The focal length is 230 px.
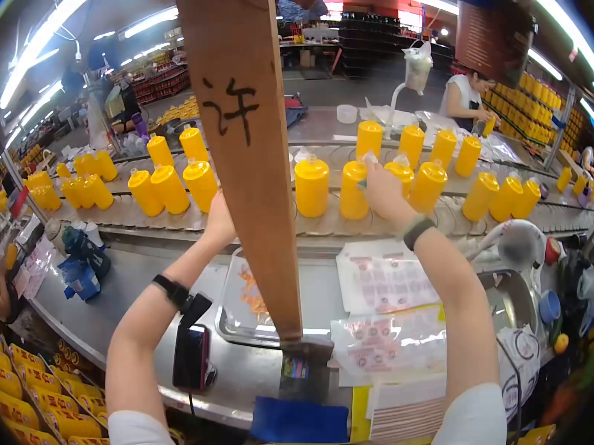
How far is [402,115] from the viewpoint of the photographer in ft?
4.06

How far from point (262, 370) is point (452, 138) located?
97.3 cm

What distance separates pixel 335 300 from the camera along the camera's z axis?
496mm

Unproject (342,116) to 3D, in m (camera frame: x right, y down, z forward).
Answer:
(0.246, -0.565, 1.110)

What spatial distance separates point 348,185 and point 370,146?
25.2 cm

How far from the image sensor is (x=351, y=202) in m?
0.61

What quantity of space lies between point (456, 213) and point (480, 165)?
0.51 meters

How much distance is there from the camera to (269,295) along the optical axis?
8.92 inches

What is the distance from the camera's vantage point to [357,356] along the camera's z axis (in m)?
0.41

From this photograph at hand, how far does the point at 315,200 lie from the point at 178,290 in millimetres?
431

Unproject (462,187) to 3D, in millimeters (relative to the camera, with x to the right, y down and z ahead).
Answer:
(858, -170, 943)

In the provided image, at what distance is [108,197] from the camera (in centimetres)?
75.7

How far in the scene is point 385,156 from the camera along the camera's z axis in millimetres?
882

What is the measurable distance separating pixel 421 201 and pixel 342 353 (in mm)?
467

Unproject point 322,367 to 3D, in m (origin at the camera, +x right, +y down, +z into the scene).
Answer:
(0.057, 0.301, 0.403)

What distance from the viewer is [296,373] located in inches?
15.62

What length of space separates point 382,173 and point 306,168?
8.49 inches

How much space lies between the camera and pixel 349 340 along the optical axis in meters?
0.43
